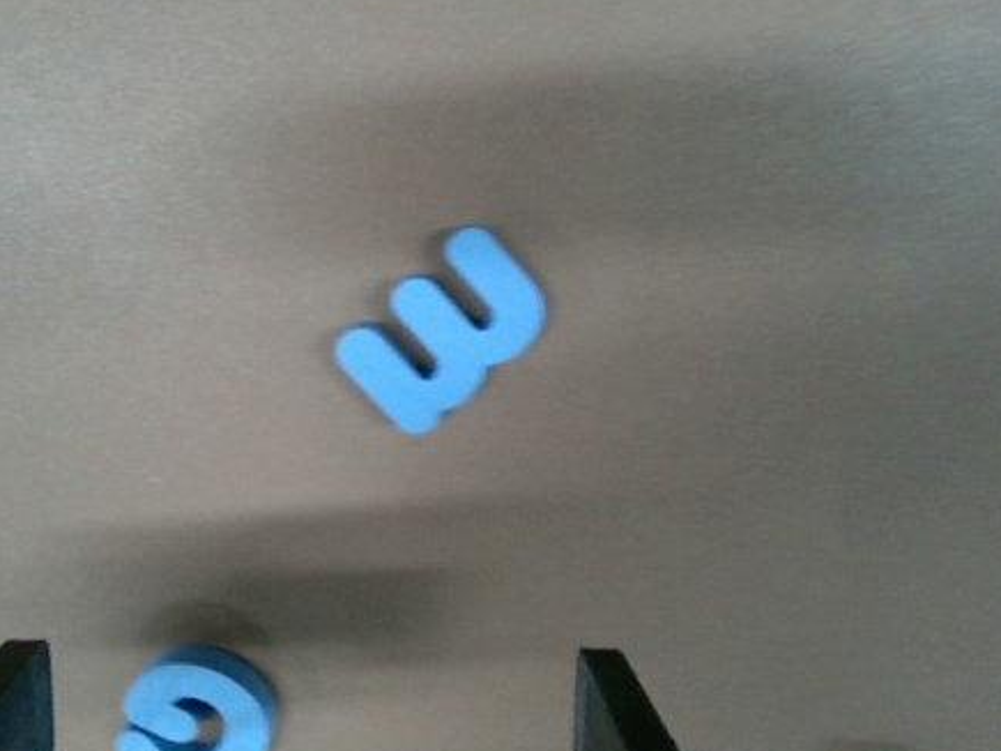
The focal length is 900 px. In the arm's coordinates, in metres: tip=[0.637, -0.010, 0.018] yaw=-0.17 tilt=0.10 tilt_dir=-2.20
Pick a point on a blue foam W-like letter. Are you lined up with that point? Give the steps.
Blue foam W-like letter: pixel (463, 344)
Spot straight below the gripper: (326, 628)
Offset right in the image ≈ 0.029 m
Offset up in the image ≈ 0.063 m
Image right, in the arm's axes = (cos(yaw), sin(yaw)) = (cos(-0.17), sin(-0.17)) = (0.986, -0.169)
Image up, in the arm's axes = (-sin(yaw), cos(yaw)) = (0.169, 0.986)
Move = offset right × image right + offset up × image up = 0.029 × (0.986, -0.169) + 0.063 × (0.169, 0.986) = (0.039, 0.057) m
Target = tip + move = (0.637, -0.010) + (0.039, 0.057) = (0.676, 0.047) m
Length of the move = √(0.039² + 0.057²) = 0.069 m
Lined up (within 0.02 m)? 0.069 ≥ 0.02, so no
